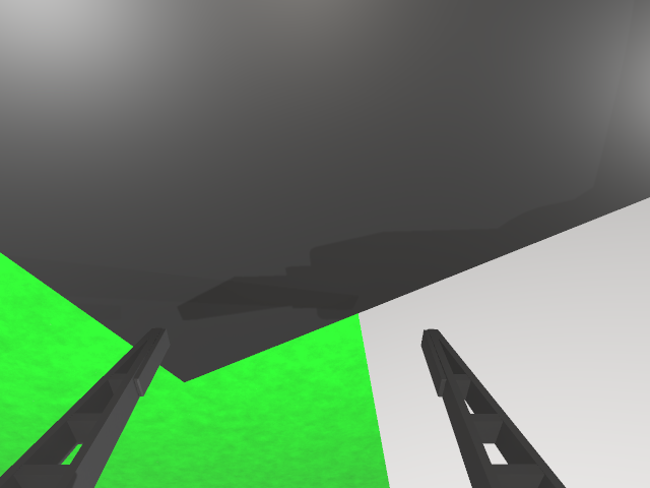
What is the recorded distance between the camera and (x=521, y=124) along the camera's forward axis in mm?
120

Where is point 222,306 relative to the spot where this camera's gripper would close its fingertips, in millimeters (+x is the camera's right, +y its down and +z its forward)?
(-33, -11, 9)

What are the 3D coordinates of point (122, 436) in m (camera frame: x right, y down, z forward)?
(-0.829, 0.788, 1.508)

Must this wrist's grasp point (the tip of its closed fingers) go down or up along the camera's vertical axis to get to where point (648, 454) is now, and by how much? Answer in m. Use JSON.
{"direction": "down", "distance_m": 0.165}

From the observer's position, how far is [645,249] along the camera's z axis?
0.50 metres

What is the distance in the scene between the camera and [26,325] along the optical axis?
3.574 feet

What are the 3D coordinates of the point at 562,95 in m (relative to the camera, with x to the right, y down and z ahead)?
(0.074, -0.047, 0.115)

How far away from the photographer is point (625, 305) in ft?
1.51

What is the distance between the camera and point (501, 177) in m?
0.13

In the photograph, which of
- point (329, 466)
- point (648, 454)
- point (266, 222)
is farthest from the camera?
point (329, 466)

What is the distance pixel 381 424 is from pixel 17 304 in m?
1.09

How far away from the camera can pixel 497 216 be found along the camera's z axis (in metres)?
0.14

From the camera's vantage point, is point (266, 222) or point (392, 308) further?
point (392, 308)

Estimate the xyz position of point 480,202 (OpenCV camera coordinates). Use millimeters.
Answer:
(58, -15, 138)

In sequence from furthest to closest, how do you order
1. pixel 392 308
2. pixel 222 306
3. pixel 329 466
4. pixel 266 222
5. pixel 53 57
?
pixel 329 466 → pixel 392 308 → pixel 222 306 → pixel 266 222 → pixel 53 57

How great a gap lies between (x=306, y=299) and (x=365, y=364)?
123.2 centimetres

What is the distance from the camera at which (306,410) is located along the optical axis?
1.48 m

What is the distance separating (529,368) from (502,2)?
47.1 cm

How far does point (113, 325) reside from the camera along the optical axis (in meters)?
0.16

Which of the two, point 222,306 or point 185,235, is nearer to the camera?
point 185,235

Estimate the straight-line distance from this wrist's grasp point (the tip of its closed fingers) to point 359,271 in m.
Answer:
0.04

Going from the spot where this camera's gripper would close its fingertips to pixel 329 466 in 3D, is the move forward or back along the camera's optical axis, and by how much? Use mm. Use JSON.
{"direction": "forward", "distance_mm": 1653}

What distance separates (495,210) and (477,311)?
0.46m

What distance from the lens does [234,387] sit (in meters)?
1.35

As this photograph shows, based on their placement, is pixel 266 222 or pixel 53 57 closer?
pixel 53 57

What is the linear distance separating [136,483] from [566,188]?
2255 millimetres
